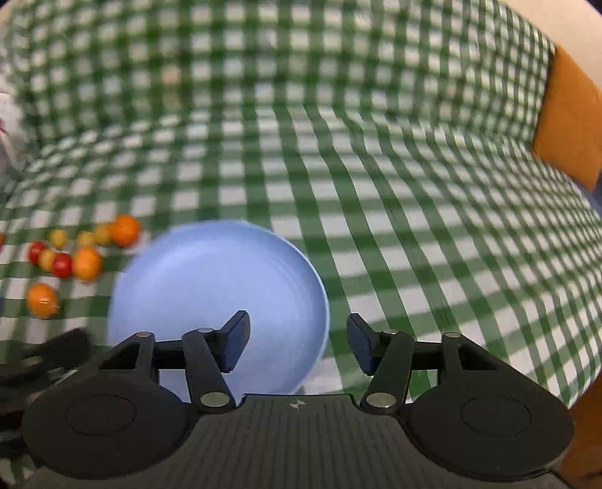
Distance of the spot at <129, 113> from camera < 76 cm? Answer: yes
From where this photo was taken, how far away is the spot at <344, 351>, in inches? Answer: 9.6
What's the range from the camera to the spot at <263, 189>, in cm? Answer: 36.2
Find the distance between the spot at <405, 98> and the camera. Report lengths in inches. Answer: 20.6
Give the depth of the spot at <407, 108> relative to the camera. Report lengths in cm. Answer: 53.9
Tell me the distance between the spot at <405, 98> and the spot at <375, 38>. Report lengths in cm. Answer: 15.4
